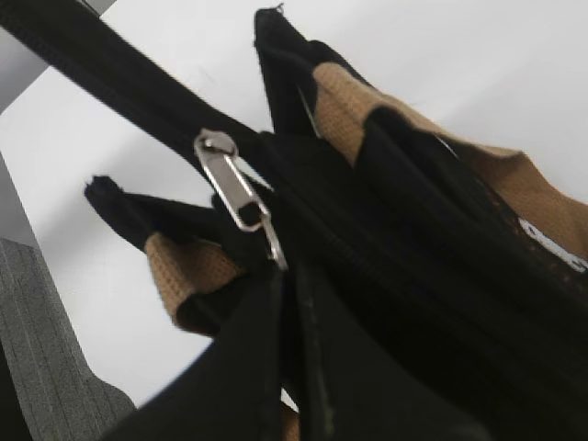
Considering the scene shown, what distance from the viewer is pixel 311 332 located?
0.275ft

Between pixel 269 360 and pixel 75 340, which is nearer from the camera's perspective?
pixel 269 360

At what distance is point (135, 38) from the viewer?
49.7 centimetres

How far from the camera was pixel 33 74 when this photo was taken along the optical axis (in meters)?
0.585

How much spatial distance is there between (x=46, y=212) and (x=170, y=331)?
0.705 feet

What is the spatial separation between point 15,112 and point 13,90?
2.13 inches

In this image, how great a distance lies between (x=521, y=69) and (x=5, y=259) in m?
1.862

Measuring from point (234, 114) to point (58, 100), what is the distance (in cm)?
25.4

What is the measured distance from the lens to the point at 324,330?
8.4 centimetres

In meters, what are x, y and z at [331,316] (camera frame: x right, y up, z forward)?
(0.007, -0.022, 0.089)

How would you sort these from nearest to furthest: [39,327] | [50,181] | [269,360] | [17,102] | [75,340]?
[269,360] < [75,340] < [50,181] < [17,102] < [39,327]

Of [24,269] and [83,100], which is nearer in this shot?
[83,100]

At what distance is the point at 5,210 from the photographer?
29.67 inches

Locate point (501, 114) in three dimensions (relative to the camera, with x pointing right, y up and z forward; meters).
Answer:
(0.137, 0.060, 0.303)

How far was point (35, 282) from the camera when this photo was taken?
1.574 metres

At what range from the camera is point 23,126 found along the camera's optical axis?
0.539m

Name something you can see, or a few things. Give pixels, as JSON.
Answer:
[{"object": "zipper", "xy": [119, 78]}]

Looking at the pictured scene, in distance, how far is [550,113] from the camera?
0.290 meters
